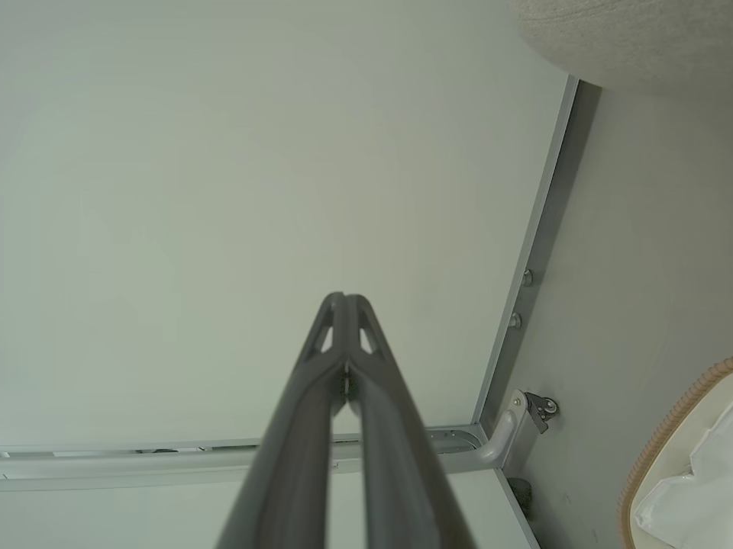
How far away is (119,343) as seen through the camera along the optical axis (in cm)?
69.0

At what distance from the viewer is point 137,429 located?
806mm

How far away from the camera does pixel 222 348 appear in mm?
740

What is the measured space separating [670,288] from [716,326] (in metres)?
0.076

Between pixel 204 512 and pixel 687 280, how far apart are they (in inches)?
35.40

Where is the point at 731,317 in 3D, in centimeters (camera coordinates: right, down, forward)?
(42.9, 5.1, 45.8)

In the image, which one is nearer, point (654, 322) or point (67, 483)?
point (654, 322)

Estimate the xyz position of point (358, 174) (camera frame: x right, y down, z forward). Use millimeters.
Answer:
(-14, -168, 629)

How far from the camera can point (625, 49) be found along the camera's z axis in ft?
0.771

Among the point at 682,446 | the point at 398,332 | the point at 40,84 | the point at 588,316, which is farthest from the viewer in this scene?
the point at 398,332

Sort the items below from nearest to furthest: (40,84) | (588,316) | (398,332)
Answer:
1. (40,84)
2. (588,316)
3. (398,332)

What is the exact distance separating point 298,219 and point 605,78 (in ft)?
1.533

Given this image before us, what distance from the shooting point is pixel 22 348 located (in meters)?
0.657

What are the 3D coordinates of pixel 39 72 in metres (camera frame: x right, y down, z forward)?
(-0.464, -0.290, 0.474)

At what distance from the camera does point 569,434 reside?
2.410 ft

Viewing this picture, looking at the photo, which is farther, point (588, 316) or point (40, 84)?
point (588, 316)

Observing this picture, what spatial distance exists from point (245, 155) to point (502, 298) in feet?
1.871

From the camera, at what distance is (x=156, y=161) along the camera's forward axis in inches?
21.97

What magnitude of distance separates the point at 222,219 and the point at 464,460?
2.311 ft

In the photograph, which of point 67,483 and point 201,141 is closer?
point 201,141

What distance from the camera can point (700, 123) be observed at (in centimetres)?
48.8

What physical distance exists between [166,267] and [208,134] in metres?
0.248

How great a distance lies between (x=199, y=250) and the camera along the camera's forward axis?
0.637 m
